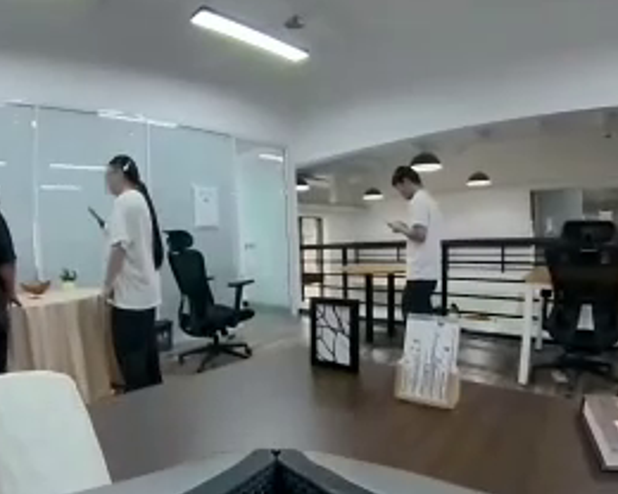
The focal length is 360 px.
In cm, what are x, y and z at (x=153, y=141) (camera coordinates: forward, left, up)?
(331.0, 152.6, 106.9)

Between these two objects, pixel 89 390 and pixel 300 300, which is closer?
pixel 89 390

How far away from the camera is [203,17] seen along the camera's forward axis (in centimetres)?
240.3

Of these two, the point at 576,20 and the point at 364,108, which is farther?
the point at 364,108

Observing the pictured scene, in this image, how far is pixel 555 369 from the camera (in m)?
2.302

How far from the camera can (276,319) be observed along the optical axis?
4.529 meters

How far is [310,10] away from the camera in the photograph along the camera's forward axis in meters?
3.533

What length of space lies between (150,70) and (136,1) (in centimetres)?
69.5

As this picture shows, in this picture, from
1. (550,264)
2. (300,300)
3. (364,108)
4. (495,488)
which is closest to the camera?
(495,488)

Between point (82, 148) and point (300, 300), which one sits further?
point (300, 300)

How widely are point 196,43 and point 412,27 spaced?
2389 mm

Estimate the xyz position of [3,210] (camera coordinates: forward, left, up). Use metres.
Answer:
(2.300, 2.420, 0.332)

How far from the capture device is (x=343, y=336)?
0.709 metres

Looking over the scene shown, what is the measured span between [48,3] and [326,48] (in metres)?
3.103

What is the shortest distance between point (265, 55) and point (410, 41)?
5.941 ft

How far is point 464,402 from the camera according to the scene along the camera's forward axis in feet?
1.749

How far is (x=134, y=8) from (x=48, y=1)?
0.817m

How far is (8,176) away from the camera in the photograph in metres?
2.333

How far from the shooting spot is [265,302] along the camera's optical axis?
441.4 cm

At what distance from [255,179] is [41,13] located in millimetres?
2868

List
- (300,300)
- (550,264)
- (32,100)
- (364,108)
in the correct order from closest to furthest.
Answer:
(550,264) < (32,100) < (364,108) < (300,300)

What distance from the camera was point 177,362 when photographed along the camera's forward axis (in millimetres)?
2884

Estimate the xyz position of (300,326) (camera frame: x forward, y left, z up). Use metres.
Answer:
(4.341, 0.096, -0.979)
